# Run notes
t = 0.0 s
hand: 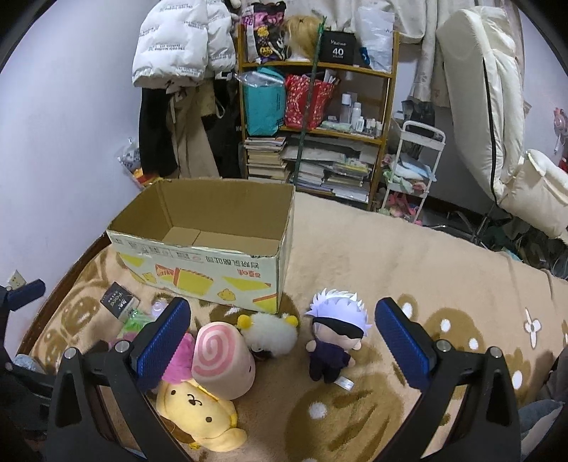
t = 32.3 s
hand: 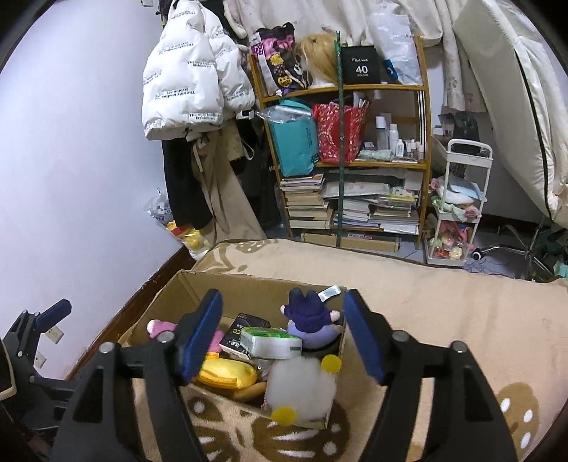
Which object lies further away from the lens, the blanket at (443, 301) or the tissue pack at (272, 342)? blanket
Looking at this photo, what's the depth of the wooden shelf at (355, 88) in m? 0.648
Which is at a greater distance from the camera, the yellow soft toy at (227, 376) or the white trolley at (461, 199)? white trolley
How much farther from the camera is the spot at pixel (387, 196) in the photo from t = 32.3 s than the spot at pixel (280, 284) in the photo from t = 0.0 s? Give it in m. 0.623
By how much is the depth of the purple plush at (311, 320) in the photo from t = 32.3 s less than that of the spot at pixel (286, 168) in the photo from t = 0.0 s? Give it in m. 0.866
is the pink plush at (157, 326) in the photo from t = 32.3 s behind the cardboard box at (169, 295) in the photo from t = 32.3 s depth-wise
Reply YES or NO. NO
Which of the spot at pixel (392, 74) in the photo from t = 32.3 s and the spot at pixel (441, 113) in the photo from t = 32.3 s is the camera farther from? spot at pixel (441, 113) in the photo from t = 32.3 s
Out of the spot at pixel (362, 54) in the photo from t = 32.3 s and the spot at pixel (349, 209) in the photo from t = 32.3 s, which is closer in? spot at pixel (362, 54) in the photo from t = 32.3 s
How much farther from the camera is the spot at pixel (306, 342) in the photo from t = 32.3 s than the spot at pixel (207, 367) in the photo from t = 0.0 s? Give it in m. 0.055
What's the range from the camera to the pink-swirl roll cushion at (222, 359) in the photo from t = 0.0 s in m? 0.177
